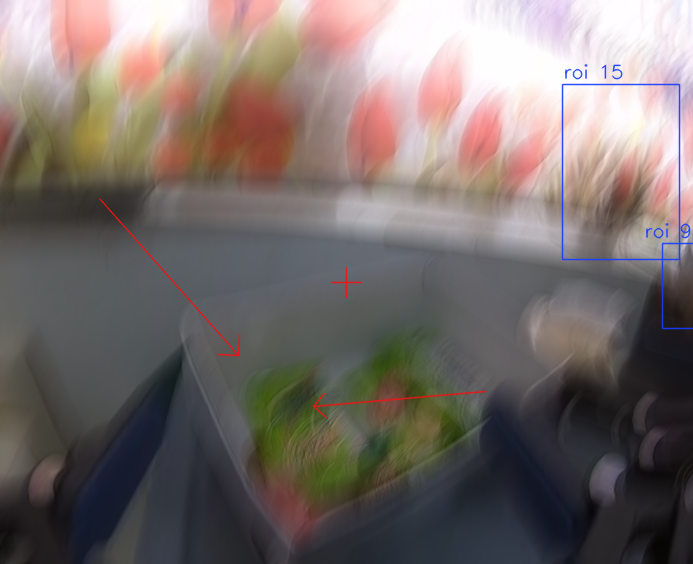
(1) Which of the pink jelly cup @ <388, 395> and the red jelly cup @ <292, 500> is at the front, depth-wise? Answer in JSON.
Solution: {"estimate": "red jelly cup"}
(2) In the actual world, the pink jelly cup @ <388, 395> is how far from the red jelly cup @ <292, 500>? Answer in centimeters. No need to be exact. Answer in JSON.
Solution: {"estimate_cm": 15}
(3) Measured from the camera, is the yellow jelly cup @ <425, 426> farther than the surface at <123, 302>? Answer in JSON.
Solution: {"estimate": false}
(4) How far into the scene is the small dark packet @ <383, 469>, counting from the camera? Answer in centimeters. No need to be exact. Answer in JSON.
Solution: {"estimate_cm": 30}
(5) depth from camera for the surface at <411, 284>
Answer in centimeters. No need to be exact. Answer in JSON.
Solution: {"estimate_cm": 44}
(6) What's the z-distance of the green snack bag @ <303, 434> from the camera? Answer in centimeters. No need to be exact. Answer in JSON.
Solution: {"estimate_cm": 31}
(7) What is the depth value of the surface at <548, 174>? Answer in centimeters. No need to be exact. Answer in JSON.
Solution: {"estimate_cm": 50}
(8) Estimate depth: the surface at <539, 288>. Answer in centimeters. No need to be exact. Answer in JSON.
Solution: {"estimate_cm": 59}
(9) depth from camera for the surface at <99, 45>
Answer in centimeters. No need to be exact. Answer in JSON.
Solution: {"estimate_cm": 31}
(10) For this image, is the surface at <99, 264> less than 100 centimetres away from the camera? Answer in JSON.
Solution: {"estimate": true}
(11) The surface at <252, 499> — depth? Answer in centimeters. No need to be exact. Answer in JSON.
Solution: {"estimate_cm": 22}
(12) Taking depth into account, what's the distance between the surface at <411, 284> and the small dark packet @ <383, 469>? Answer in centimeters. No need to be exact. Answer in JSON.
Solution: {"estimate_cm": 22}
